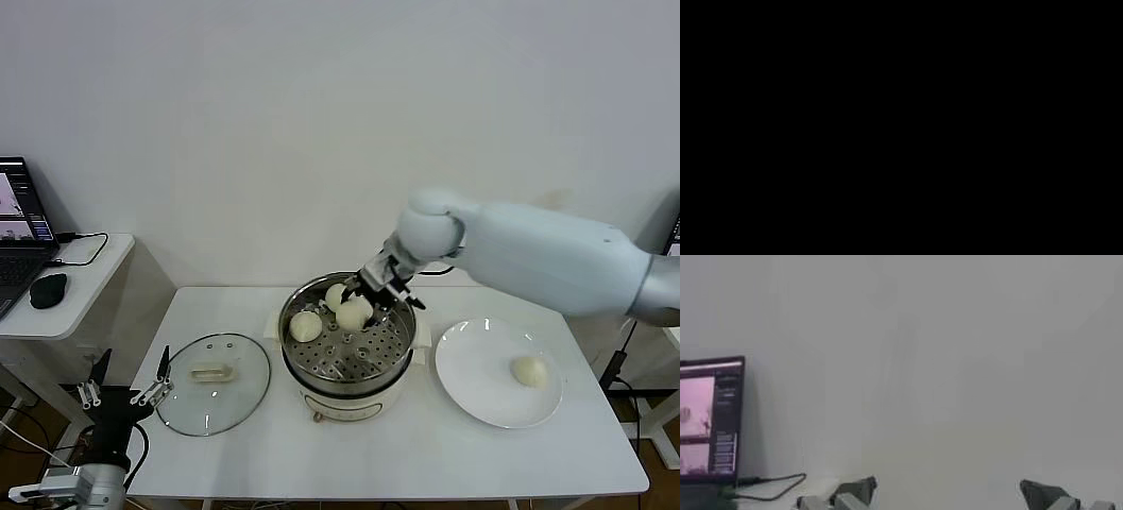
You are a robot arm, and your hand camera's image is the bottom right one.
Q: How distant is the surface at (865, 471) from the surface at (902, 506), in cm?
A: 9.8
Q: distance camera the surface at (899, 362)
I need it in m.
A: 0.699
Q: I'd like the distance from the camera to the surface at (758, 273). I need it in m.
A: 0.776
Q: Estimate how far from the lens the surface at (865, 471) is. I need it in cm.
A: 71.2
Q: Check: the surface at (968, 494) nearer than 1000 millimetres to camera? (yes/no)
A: Yes
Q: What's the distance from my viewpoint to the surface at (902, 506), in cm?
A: 69.3
